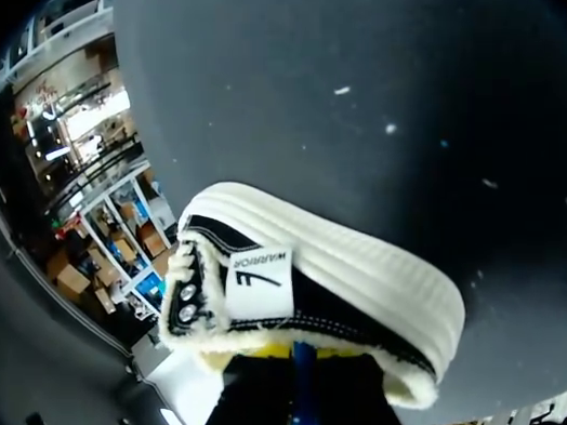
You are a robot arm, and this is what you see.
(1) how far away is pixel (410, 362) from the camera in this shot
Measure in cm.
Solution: 6.1 cm
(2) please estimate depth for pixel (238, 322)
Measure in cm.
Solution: 9.2 cm
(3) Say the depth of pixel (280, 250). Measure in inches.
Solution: 4.3 in
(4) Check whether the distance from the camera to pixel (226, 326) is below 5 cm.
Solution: no
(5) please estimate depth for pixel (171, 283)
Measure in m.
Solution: 0.132 m
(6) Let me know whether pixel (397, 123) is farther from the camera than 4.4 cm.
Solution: yes
